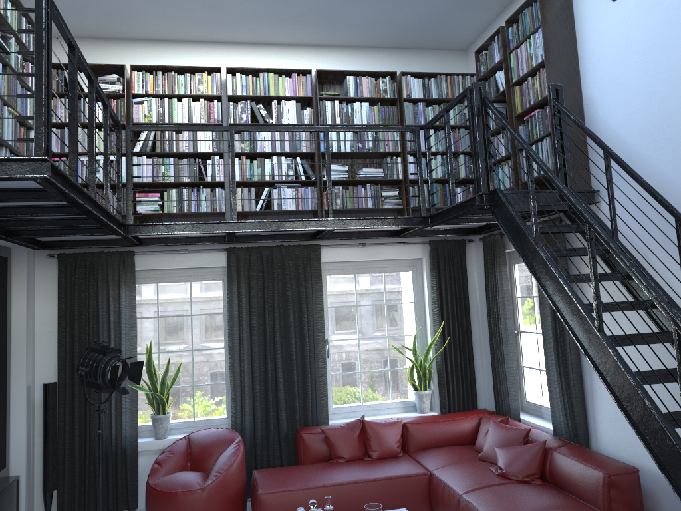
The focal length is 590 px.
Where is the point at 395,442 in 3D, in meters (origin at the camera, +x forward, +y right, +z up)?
(5.37, 0.50, -1.92)

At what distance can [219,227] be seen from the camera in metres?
4.97

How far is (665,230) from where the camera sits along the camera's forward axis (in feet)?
12.4

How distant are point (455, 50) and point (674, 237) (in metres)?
3.69

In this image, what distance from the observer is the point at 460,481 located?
4561 millimetres

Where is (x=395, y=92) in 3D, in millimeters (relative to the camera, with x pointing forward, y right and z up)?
(6148, 572, 1457)

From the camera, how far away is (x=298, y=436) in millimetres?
5471

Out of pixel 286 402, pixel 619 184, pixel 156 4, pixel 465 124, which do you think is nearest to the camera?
pixel 619 184

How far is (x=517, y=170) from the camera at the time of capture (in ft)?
16.7

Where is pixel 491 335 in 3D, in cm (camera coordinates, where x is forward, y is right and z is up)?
(597, 152, -105)

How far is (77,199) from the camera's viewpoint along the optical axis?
10.4 ft

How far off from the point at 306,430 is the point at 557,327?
2.46m

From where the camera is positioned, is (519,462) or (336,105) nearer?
(519,462)

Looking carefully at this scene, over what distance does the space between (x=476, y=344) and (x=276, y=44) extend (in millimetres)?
3821

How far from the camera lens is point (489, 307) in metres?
6.00

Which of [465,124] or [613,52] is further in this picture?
[465,124]

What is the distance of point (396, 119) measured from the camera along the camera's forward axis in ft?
20.1

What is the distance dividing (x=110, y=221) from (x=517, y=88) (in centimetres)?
346

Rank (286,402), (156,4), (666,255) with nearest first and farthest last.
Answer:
(666,255) < (156,4) < (286,402)

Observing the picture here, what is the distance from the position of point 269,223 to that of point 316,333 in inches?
53.7

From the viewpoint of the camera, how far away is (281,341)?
19.0 ft

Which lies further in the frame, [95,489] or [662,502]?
[95,489]

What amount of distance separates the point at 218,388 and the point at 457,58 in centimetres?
439
